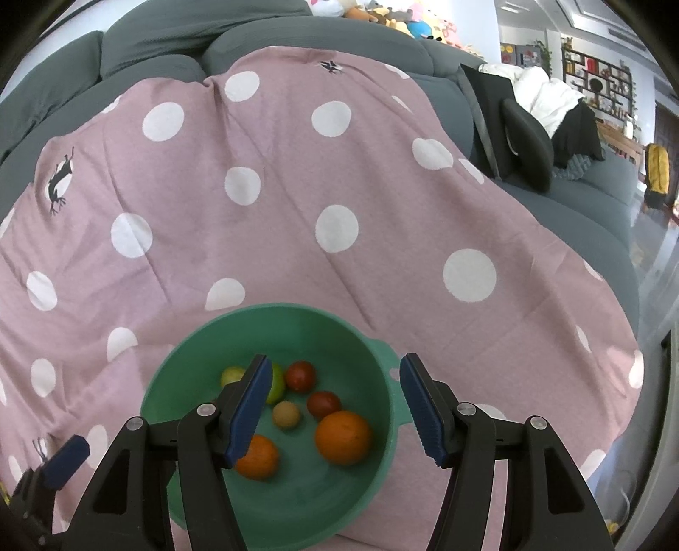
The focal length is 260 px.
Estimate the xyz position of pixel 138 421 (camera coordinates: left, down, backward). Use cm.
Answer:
(6.7, 4.4, -6.0)

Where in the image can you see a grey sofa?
(161, 46)

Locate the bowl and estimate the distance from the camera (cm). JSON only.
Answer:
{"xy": [296, 321], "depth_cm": 23.1}

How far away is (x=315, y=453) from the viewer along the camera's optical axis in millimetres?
194

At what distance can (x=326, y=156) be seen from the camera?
357mm

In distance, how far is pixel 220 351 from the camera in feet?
0.767

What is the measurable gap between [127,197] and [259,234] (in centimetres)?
21.9

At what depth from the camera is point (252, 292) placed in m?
0.366

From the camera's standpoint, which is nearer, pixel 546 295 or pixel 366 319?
pixel 546 295

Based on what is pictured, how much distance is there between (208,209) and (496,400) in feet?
1.483

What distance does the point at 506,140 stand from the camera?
0.584 metres

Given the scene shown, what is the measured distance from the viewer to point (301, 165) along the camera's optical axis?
36.4 centimetres

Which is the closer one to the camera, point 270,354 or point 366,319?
point 270,354

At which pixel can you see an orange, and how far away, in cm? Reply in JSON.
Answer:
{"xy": [343, 438], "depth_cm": 16.8}

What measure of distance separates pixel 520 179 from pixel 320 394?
0.841 metres

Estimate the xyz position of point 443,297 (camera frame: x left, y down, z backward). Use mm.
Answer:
(-127, 9, -298)

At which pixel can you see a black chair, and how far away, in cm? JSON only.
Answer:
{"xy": [526, 140], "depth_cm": 52.0}

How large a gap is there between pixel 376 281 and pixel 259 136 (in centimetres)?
29.6

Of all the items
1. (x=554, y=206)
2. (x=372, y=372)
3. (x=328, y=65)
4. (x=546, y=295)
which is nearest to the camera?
(x=372, y=372)

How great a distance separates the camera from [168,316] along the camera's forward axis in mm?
343

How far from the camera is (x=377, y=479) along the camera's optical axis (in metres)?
0.112
